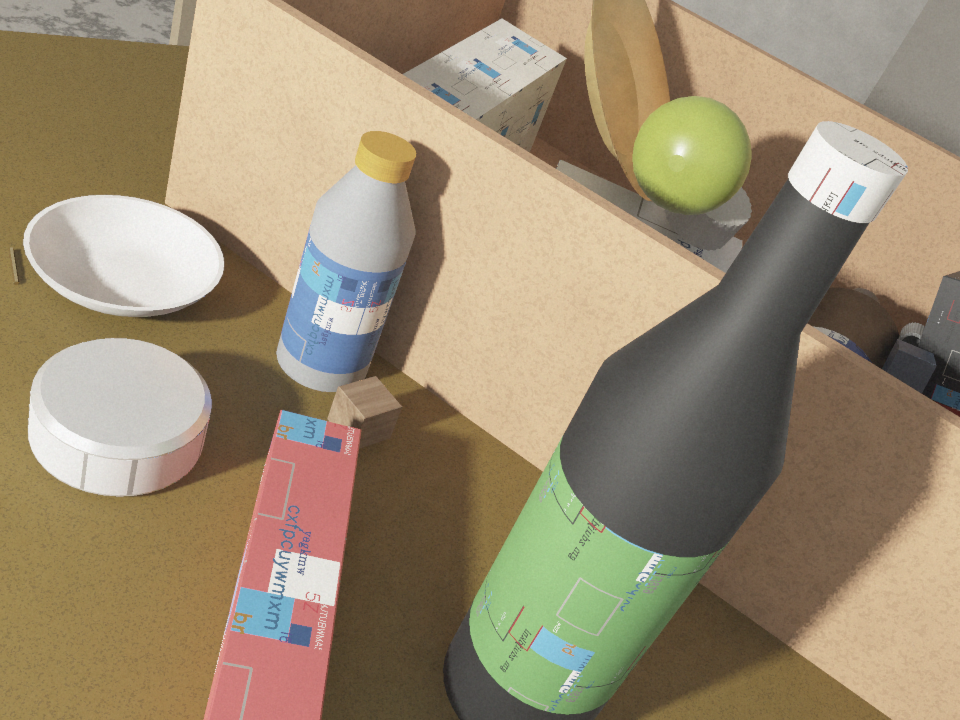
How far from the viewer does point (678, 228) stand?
0.738 metres

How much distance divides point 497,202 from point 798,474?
214 millimetres

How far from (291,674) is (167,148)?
46.6 centimetres

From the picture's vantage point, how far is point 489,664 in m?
0.427

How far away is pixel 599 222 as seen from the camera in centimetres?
51.0

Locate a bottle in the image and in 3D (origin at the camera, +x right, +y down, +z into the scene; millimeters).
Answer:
(350, 268), at (-70, -49, 532)

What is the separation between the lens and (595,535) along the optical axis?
36.4 cm

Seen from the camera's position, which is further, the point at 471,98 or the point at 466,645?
the point at 471,98

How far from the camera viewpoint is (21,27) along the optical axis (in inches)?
91.64

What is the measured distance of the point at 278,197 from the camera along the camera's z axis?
2.034 ft

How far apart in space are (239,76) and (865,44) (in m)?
2.895

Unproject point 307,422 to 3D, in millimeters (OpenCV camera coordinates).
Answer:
(-87, 32, 499)

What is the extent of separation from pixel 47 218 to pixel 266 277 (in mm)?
136

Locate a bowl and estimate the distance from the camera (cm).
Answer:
(123, 255), 61.4 cm

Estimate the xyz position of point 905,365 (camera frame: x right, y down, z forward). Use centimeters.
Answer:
(27.1, 0.4, 62.7)

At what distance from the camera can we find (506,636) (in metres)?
0.414

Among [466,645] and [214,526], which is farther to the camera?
[214,526]

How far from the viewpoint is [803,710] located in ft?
1.721

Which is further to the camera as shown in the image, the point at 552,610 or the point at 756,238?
the point at 552,610
